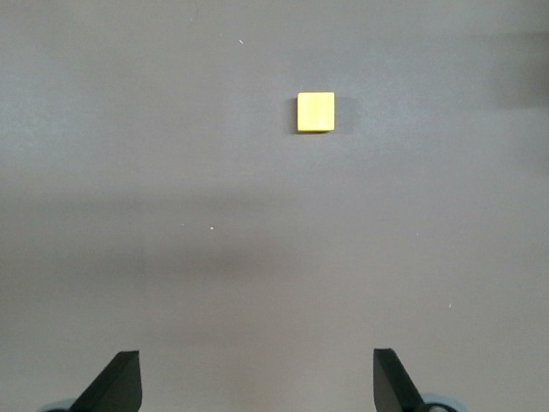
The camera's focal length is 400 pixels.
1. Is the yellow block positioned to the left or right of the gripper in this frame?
right
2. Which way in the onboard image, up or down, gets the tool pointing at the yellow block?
up
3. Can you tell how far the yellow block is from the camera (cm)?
54
